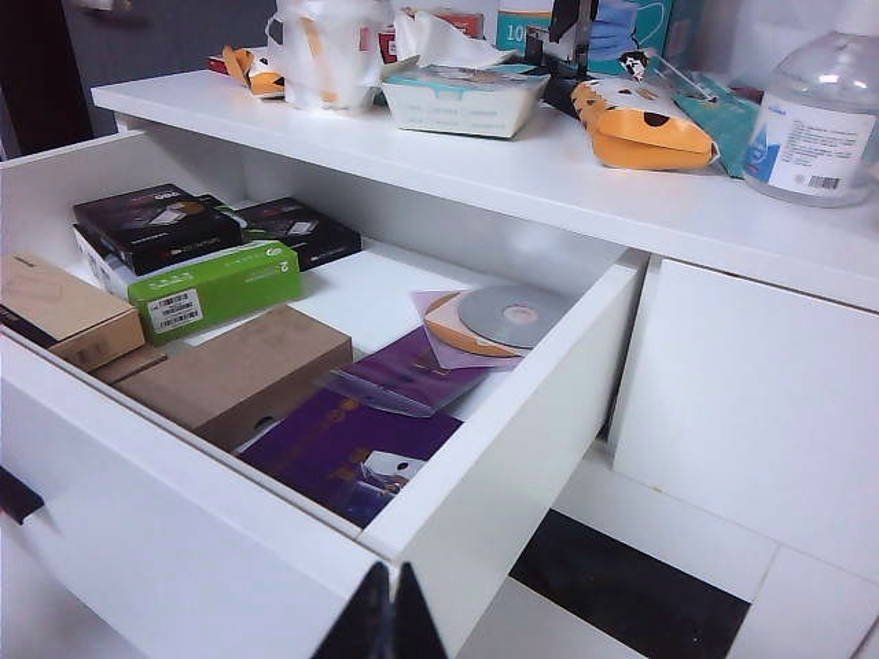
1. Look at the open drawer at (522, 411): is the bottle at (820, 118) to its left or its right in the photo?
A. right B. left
A
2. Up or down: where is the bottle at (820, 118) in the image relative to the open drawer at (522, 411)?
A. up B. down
A
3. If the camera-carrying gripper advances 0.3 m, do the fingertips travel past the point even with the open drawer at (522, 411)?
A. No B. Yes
B
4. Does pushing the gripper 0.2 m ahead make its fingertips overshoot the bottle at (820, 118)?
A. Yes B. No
B
